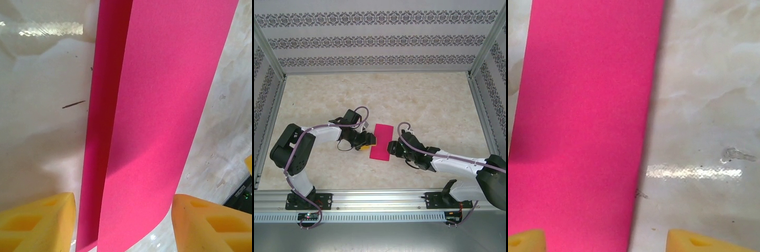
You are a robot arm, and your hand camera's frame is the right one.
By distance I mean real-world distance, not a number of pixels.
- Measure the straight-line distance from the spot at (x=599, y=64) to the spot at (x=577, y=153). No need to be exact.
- 6 cm
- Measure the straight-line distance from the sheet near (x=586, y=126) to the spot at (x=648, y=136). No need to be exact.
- 4 cm
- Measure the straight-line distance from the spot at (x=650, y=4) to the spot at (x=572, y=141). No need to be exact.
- 9 cm
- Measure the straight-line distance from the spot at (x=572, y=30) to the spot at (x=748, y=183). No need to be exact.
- 14 cm
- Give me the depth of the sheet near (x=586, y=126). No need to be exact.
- 16 cm
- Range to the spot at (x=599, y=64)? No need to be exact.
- 16 cm
